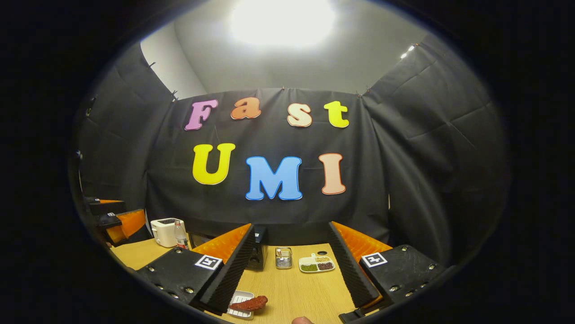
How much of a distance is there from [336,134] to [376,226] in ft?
2.582

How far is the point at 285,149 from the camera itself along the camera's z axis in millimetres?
935

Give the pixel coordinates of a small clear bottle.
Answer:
(180,237)

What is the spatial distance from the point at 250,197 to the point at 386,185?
0.893 metres

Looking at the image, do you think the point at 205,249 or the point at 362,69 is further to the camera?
the point at 362,69

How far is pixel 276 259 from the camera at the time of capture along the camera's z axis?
1.682 ft

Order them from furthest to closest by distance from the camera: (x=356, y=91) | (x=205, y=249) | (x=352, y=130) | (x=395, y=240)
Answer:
1. (x=356, y=91)
2. (x=352, y=130)
3. (x=395, y=240)
4. (x=205, y=249)

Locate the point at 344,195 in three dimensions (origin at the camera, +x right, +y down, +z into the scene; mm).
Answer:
(352, 224, 864)

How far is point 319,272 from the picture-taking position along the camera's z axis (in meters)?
0.425

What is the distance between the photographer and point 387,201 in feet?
2.539

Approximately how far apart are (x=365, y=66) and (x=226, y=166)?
2075 mm

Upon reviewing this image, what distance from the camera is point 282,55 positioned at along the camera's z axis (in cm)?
143.5

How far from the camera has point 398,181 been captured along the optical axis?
70.4 centimetres

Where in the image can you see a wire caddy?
(283, 258)

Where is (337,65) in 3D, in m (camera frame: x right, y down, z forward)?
(0.619, -1.460, 1.384)

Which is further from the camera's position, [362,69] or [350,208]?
[362,69]

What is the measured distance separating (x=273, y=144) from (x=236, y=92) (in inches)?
26.93

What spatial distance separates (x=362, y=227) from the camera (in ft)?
2.538

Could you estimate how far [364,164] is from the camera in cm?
89.7
